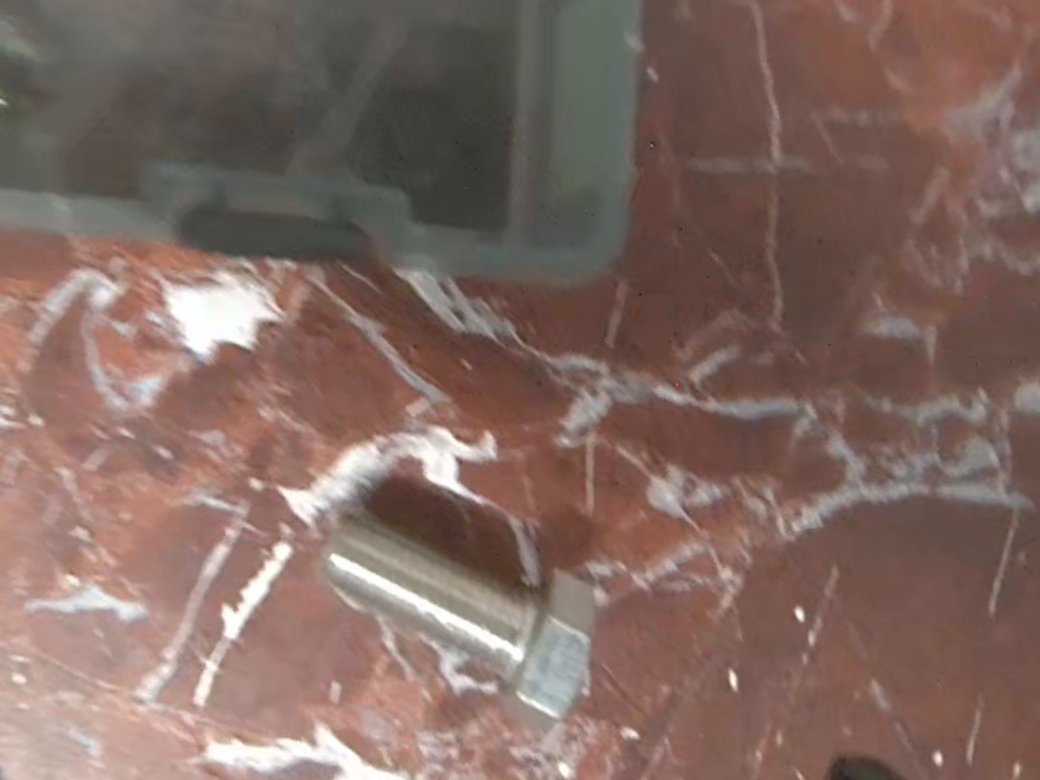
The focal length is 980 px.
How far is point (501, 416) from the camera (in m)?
0.20
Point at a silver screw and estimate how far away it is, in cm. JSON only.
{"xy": [517, 634], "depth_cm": 17.8}
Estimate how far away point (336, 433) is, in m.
0.20
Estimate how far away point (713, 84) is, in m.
0.21
